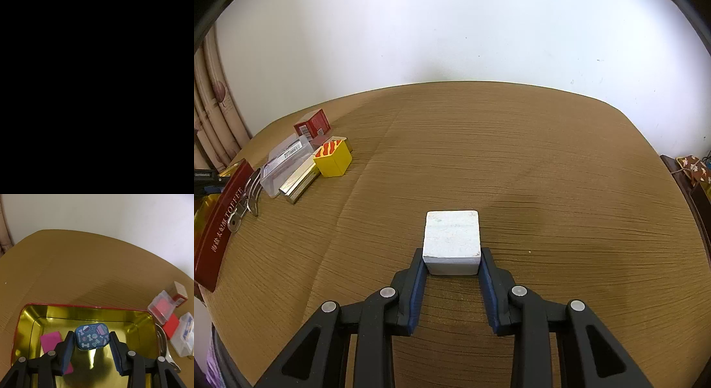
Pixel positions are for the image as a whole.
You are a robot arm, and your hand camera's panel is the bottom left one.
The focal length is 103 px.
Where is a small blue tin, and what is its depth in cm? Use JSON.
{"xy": [92, 336], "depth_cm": 11.0}
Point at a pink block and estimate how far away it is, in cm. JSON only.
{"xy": [51, 341], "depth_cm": 12.6}
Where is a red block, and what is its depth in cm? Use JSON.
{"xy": [171, 326], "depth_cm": 16.2}
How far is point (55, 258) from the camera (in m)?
0.247
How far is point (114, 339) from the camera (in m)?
0.100
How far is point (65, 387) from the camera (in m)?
0.112
